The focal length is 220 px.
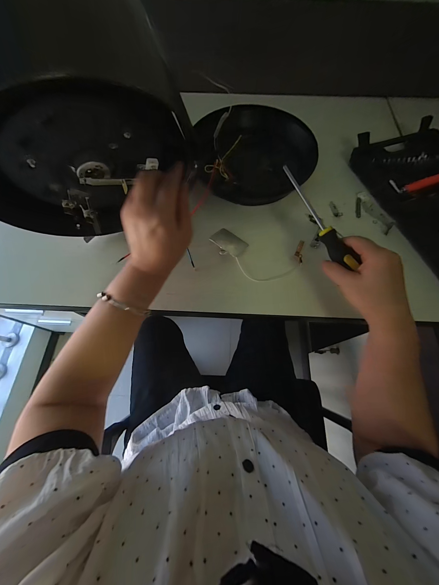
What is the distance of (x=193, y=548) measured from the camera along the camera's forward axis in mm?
159

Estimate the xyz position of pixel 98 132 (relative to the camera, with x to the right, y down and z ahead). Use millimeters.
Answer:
(-138, -183, 250)

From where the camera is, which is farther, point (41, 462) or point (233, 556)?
point (41, 462)

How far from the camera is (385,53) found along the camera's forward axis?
1.736ft

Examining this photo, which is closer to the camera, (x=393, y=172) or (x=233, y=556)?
(x=233, y=556)

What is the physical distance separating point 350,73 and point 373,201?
402mm

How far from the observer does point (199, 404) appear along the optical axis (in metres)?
0.459

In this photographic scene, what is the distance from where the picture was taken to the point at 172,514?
0.166 metres

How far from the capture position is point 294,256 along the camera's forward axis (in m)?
0.386

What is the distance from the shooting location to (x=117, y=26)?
0.730ft

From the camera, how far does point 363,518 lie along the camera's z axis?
18.7 cm

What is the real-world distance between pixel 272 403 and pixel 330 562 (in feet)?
1.021

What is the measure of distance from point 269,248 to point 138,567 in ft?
1.291

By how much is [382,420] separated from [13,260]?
1.264 meters

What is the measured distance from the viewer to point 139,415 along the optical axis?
18.66 inches

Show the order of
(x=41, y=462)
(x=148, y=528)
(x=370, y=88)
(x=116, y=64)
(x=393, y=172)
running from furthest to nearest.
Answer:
(x=370, y=88) > (x=393, y=172) > (x=116, y=64) > (x=41, y=462) > (x=148, y=528)

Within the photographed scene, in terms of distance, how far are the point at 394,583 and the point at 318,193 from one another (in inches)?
19.70

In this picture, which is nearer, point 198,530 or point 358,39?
point 198,530

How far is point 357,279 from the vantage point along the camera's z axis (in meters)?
0.252

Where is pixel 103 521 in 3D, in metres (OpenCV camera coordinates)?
(-0.089, 0.176, 0.169)

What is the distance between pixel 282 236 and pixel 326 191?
0.470 feet

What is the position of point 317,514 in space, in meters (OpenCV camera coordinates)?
(0.079, 0.178, 0.176)

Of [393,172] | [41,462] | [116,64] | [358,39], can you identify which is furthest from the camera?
[358,39]
